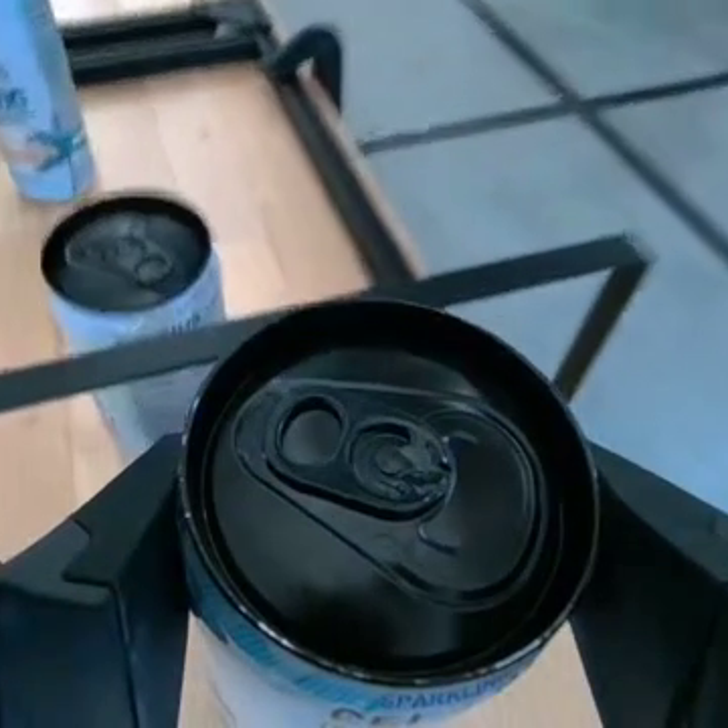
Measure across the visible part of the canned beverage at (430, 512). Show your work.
Actual span ≈ 5.4 cm
Opposite edges: (181, 517), (598, 509)
Apparent span = √((598 - 181)² + (517 - 509)²) = 417 px
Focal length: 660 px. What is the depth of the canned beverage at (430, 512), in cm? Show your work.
Depth = focal length · actual span / apparent span = 660 · 5.4 / 417 = 8.5 cm
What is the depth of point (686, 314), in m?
1.489
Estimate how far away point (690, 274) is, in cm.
156.1
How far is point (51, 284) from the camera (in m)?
0.203
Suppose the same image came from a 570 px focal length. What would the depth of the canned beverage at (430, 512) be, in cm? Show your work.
Depth = focal length · actual span / apparent span = 570 · 5.4 / 417 = 7.4 cm
